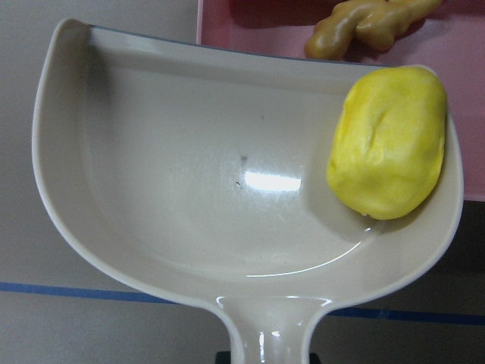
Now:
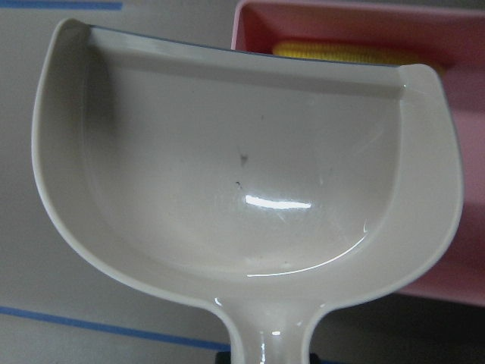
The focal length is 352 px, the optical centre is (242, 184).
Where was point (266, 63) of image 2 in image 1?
moved
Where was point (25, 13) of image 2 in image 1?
out of view
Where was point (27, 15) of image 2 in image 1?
out of view
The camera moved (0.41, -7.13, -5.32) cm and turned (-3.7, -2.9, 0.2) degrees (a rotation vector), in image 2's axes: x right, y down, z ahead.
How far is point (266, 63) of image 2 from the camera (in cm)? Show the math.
Same point in image 1: it moved, so can't triangulate
Depth by eye ≈ 22.1 cm
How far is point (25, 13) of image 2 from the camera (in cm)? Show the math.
Same point in image 1: out of view, so can't triangulate
Depth by eye ≈ 45.3 cm
